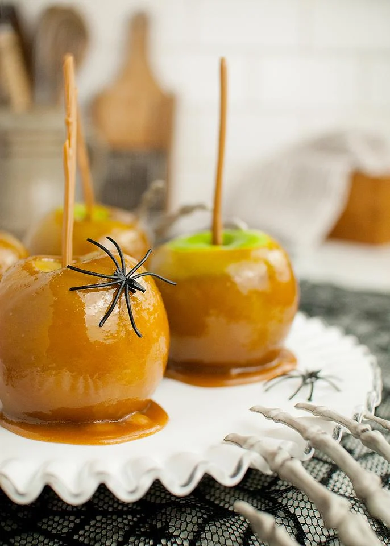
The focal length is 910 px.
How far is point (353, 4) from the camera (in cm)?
125.9
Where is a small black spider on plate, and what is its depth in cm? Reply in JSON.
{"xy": [304, 381], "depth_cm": 44.5}
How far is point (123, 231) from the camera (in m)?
0.52
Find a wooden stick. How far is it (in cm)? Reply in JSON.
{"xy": [69, 158], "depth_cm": 40.2}
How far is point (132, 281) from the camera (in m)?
0.41
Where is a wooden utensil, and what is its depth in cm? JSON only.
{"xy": [135, 124], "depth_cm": 130.9}
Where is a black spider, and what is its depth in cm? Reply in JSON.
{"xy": [120, 280], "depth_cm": 40.2}
